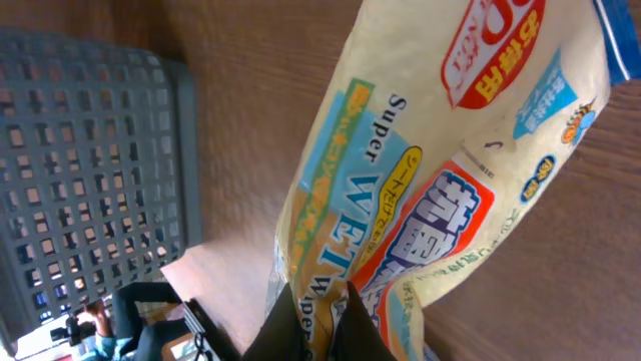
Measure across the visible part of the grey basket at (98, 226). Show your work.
Physical size ≈ 35.3 cm
Edge pixels: (100, 43), (100, 295)
Size in pixels = 295 - 43 = 252 px
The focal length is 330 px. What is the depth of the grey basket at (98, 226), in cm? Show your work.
Depth = focal length * physical size / size in pixels = 330 * 35.3 / 252 = 46.2 cm
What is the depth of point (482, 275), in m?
0.22
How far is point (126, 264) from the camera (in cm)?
49.2
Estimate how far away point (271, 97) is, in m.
0.36
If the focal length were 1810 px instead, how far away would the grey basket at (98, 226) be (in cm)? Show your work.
Depth = focal length * physical size / size in pixels = 1810 * 35.3 / 252 = 253.5 cm
